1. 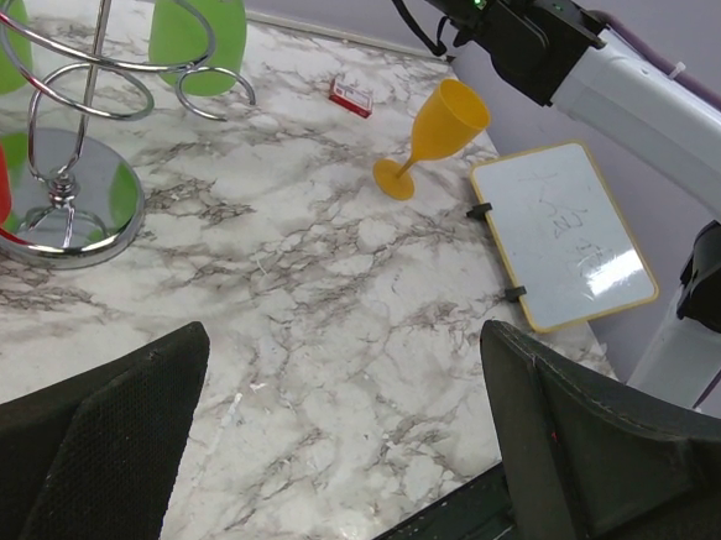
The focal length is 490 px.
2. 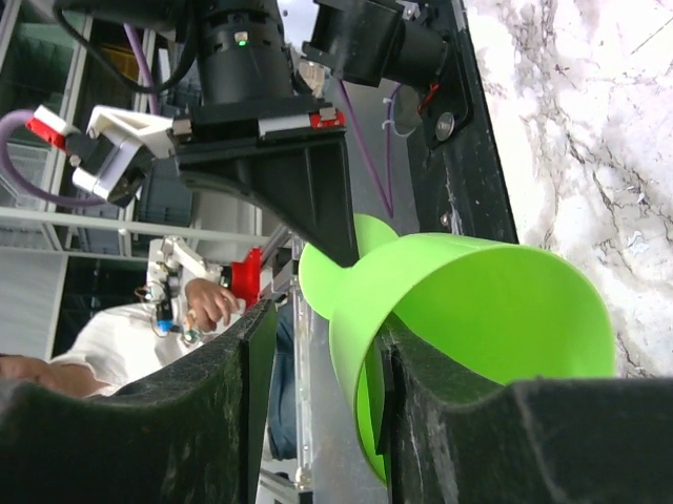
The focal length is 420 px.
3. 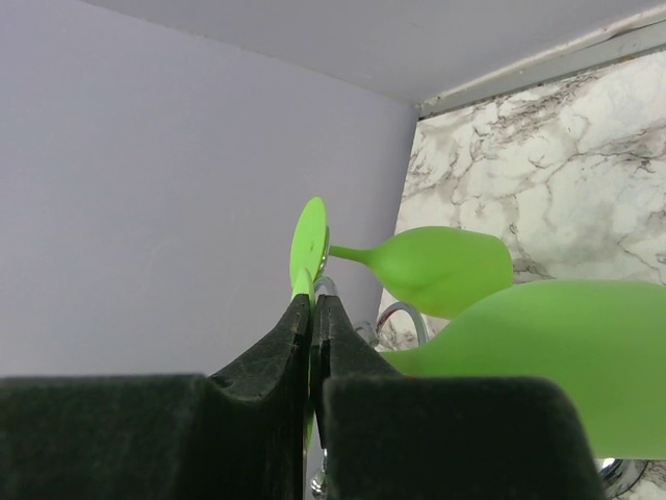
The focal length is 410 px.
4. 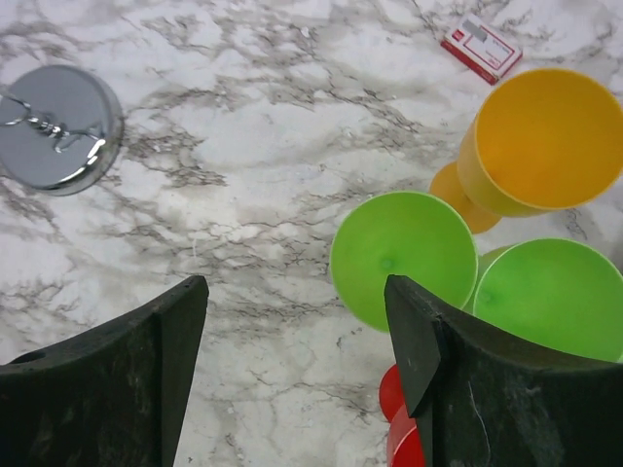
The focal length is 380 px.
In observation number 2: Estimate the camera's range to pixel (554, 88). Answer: 32.5 cm or so.
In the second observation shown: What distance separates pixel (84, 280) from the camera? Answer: It's roughly 254.8 cm from the lens.
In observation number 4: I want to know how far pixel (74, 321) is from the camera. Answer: I'd say 41.3 cm.
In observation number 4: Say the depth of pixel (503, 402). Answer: 6.1 cm from the camera.
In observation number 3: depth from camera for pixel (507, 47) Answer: The camera is 45.6 cm from pixel (507, 47).
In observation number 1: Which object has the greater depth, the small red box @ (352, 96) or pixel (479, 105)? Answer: I'd go with the small red box @ (352, 96).
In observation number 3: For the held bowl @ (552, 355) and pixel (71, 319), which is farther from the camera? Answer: Pixel (71, 319), it's more distant.
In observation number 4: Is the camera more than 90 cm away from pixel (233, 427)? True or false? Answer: false
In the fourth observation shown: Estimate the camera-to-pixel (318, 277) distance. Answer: Depth: 38.7 cm.
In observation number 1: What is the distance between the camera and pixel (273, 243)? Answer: The depth is 56.7 cm.
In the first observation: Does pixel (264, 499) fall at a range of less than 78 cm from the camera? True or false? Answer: true
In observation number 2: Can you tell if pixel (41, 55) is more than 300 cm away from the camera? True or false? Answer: false
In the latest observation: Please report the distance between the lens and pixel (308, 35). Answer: The camera is 40.9 cm from pixel (308, 35).
